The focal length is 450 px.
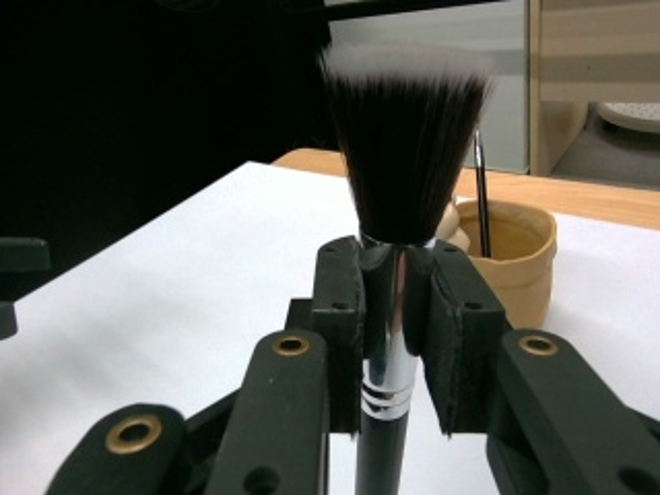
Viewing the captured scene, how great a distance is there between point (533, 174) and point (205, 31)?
1.18m

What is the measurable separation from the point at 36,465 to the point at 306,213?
0.32 meters

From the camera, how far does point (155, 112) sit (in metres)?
1.36

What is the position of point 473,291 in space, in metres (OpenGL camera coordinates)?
(0.025, -0.008, -0.078)

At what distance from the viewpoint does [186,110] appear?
4.700 feet

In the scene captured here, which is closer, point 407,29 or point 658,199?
point 658,199

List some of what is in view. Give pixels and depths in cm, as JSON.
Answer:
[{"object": "makeup brush", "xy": [401, 168], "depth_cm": 7.0}]

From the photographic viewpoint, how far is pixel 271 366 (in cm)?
6.1

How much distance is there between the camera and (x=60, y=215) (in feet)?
3.98

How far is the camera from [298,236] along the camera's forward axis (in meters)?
0.47

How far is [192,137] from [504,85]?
1010 millimetres

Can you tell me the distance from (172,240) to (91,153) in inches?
35.01

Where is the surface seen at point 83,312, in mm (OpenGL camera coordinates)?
(-242, -64, -449)

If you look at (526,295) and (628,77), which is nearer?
(526,295)

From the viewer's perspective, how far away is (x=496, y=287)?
258 mm

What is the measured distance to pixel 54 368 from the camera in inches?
15.26

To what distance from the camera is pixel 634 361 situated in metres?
0.26

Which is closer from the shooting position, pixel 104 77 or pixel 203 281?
pixel 203 281
